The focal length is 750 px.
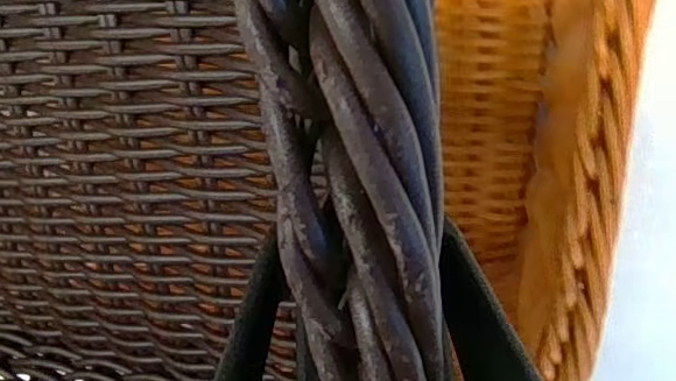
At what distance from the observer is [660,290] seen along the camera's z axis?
317 millimetres

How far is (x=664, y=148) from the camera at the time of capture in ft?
1.027

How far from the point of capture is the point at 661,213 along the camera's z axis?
1.035 ft

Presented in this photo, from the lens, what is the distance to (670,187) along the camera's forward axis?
1.027 ft

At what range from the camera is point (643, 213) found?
318mm
